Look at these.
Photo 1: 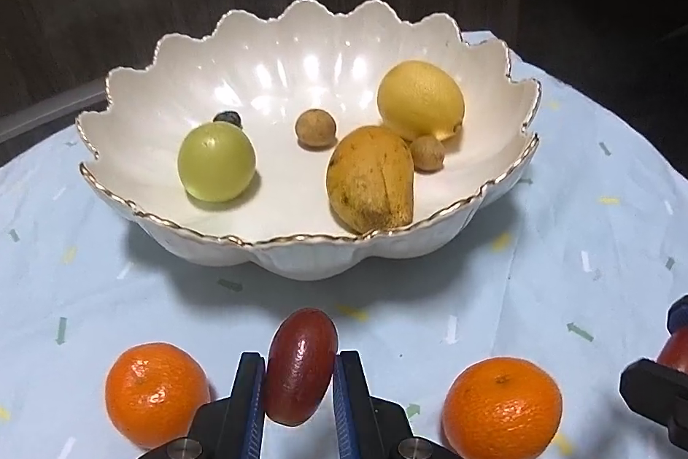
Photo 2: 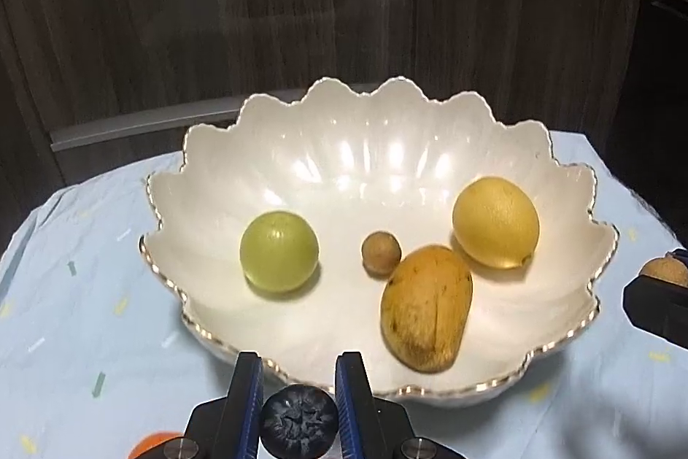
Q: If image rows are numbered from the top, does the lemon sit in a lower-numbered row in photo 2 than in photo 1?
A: No
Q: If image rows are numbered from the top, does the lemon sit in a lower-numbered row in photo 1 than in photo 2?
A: Yes
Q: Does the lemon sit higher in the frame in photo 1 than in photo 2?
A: Yes
